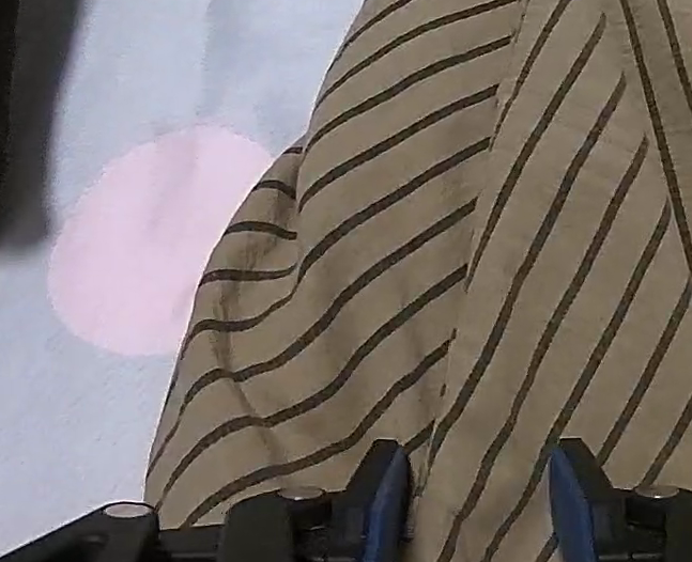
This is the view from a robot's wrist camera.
Input: How far from the spot at pixel 375,177 is the spot at pixel 322,473 (millimetres)? A rough figure will do. Spell it out.
Output: Sixty-seven millimetres
Input: Does the camera see the spot at pixel 560,453 from a shorter distance than the spot at pixel 633,57? Write 1 for yes and 0 for no.
Output: 1
Input: What is the depth value of the spot at pixel 382,97 (millimetres)? A rough figure will do. Spell it out.
Output: One hundred ninety-two millimetres
Input: Find the distance between the spot at pixel 559,149 and the spot at pixel 633,57. (Unit: millimetres) A rough figure will do. Spell it out.
Output: Thirty-five millimetres
Input: The spot at pixel 454,247 and the spot at pixel 560,453: distance (millimetres)? A rough figure will do. Spell it out.
Output: Sixty-one millimetres
Input: What's the z-distance of the spot at pixel 559,149 from the camera (millimetres)? A rough figure will do. Spell it out.
Output: One hundred eighty-two millimetres
Input: Which is the more distant of the spot at pixel 375,177 and the spot at pixel 322,473?
Output: The spot at pixel 375,177
Input: Give me the depth of the spot at pixel 454,247. (Unit: millimetres) A rough figure will do. Spell it out.
Output: One hundred seventy-five millimetres
